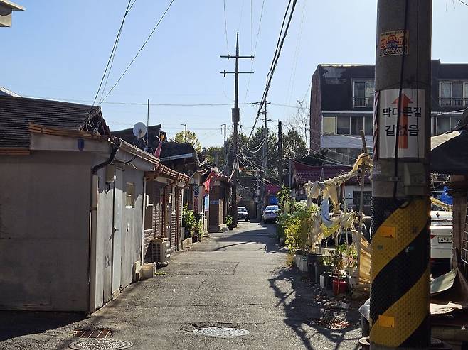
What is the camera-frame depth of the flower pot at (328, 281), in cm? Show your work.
Edge pixels: (327, 272), (328, 290)
True size parallel to the image plane ≈ 37.2 cm
Apparent size = √((328 - 327)² + (290 - 272)²) = 18 px
Focal length ≈ 600 px
Depth = focal length · true size / apparent size = 600 · 37.2 / 18 = 1240.0 cm
